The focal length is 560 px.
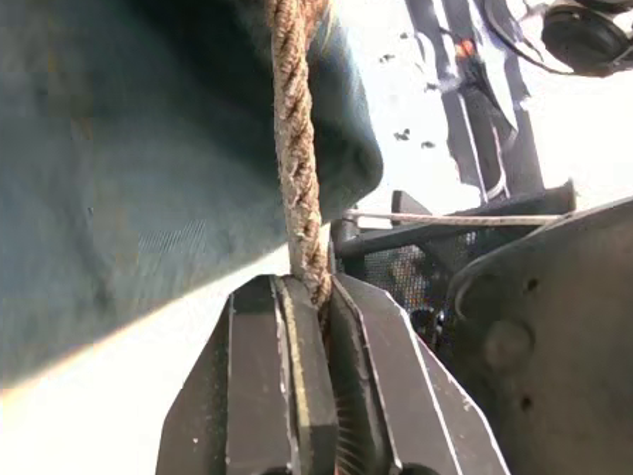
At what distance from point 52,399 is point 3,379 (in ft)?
0.044

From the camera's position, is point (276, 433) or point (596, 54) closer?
point (276, 433)

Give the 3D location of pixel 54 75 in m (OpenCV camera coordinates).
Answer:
(-0.062, -0.038, 0.129)

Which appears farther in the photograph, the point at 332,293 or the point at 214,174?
the point at 214,174

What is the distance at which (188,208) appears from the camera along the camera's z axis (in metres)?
0.157

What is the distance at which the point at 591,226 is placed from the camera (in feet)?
0.930

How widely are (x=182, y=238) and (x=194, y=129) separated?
1.30 inches

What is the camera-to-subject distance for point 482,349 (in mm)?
301

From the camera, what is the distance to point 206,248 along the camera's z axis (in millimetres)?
165

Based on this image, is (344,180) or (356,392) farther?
(344,180)

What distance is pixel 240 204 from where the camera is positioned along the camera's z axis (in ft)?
0.579

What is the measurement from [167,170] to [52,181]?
0.115 feet

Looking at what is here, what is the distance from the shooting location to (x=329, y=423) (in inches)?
2.43

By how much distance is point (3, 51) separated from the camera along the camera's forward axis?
0.119 metres

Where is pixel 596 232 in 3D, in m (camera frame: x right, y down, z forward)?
(0.135, -0.002, 0.280)

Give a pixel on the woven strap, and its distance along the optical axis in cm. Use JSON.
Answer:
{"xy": [297, 105], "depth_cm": 8.6}

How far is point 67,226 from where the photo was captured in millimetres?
124
